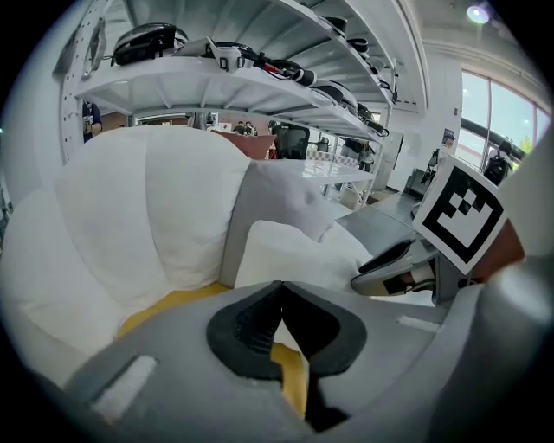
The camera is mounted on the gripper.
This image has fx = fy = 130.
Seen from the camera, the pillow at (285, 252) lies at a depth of 8 inches.
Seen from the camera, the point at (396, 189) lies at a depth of 106 inches.
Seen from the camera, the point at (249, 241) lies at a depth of 9 inches.
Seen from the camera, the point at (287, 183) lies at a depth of 12 inches.
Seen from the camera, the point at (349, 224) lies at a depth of 38 inches.
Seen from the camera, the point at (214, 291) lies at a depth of 10 inches.
